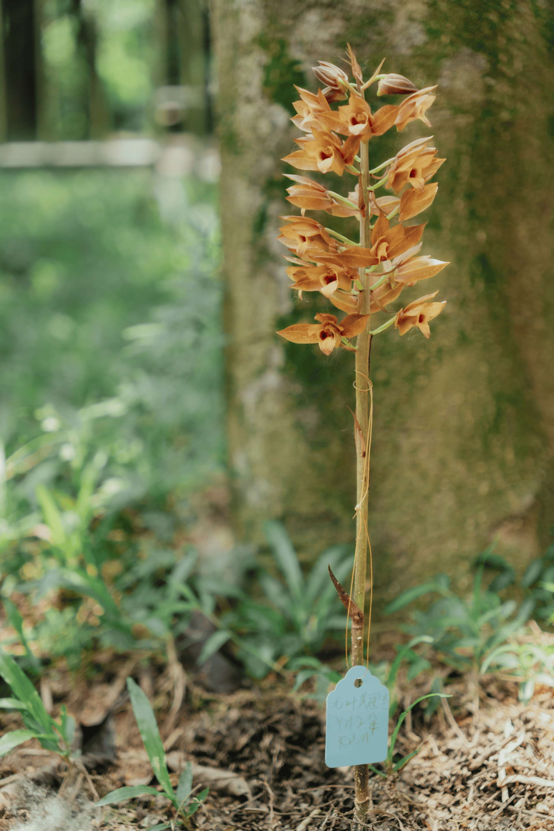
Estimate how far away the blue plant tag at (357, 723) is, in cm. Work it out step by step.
Edge pixels: (358, 665), (356, 765)
True span ≈ 3.8 cm
Span in pixels = √((358 − 356)² + (765 − 665)²) = 100 px
Focal length ≈ 1630 px
Depth = focal length × true span / span in pixels = 1630 × 3.8 / 100 = 61.9 cm
